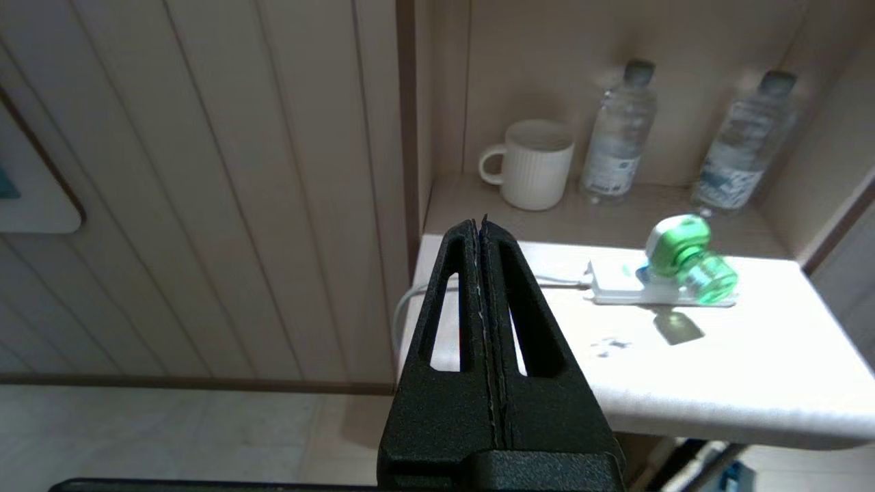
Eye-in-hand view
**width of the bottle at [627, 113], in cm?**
about 6.5 centimetres

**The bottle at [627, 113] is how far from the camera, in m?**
about 0.534 metres

